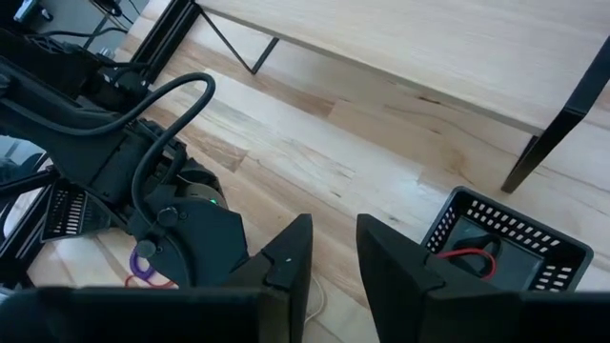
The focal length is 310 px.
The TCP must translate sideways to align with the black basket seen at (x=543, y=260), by 21.6cm to the right.
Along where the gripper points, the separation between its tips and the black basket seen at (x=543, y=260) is 14.9cm.
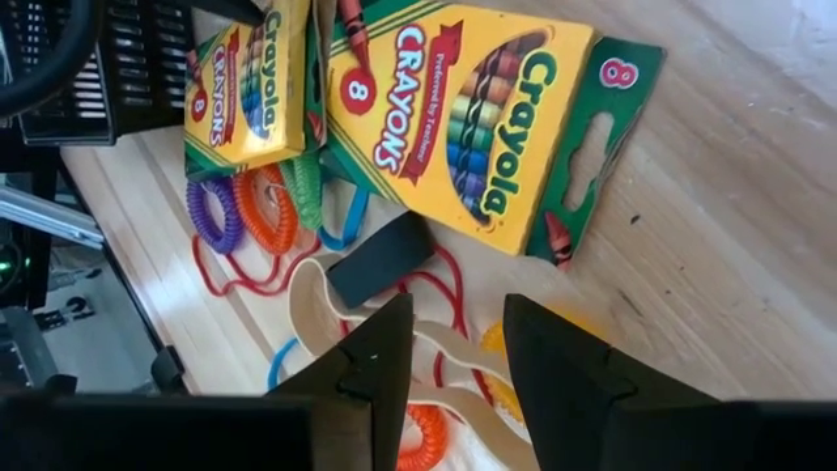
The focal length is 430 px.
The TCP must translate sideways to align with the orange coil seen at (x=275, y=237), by 8.5cm to the left.
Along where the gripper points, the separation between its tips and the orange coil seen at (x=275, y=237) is 10.9cm.
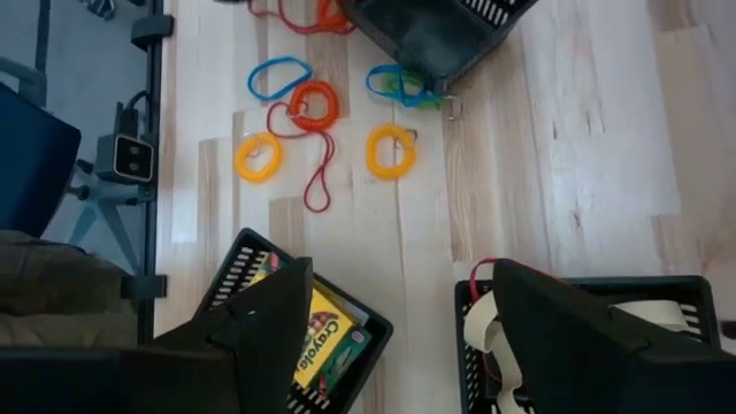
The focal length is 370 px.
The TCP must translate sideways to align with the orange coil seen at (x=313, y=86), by 6.7cm to the left.
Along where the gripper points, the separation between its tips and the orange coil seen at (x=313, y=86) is 30.0cm.
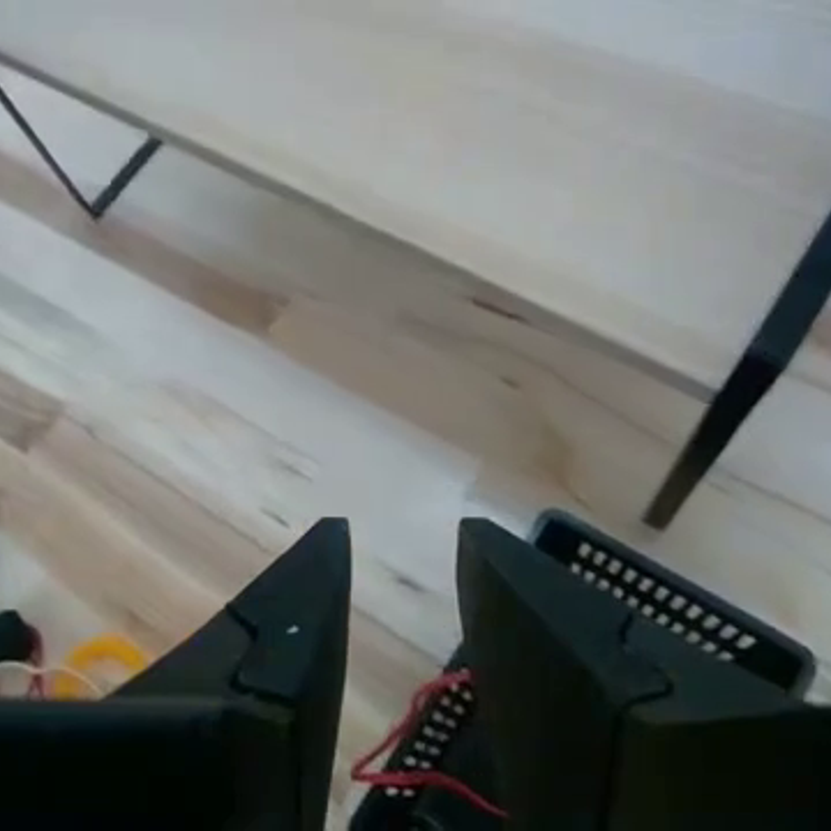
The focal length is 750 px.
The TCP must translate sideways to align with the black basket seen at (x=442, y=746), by 3.6cm to the right.
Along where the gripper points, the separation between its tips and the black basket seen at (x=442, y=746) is 15.9cm.
